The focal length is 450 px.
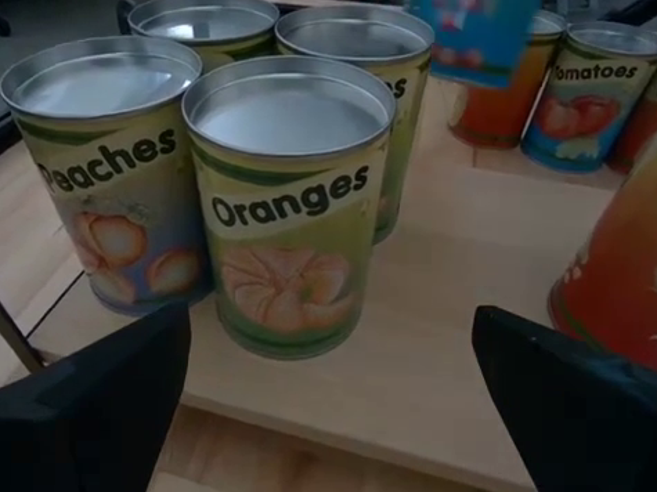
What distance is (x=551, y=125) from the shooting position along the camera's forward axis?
1.197ft

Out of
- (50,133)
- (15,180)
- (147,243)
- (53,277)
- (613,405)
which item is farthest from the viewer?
(15,180)

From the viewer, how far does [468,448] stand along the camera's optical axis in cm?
16.6

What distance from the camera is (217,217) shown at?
0.471 feet

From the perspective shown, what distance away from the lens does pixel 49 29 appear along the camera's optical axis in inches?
108.12

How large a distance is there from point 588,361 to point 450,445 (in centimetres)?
10.3

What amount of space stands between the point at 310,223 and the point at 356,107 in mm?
42

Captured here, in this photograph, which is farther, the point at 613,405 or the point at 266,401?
the point at 266,401

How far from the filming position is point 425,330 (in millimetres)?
203

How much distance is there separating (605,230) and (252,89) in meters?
0.15

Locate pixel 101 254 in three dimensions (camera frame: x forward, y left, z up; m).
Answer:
(0.172, 0.090, -0.004)

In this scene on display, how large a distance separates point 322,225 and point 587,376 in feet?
0.27

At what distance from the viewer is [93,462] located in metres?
0.06

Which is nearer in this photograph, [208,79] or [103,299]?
[208,79]

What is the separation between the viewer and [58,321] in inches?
7.57

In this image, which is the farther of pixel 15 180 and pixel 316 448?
pixel 15 180

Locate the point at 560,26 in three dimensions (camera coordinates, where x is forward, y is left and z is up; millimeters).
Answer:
(344, -173, 164)

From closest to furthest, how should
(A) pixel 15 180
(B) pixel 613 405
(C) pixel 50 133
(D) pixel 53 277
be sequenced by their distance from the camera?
(B) pixel 613 405 → (C) pixel 50 133 → (D) pixel 53 277 → (A) pixel 15 180

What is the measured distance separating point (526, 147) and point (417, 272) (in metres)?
0.23

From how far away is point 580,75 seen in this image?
1.095 feet

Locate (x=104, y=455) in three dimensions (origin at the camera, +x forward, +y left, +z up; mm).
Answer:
(65, 34, -32)

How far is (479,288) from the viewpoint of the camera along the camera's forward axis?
225 mm

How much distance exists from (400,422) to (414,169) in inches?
6.95
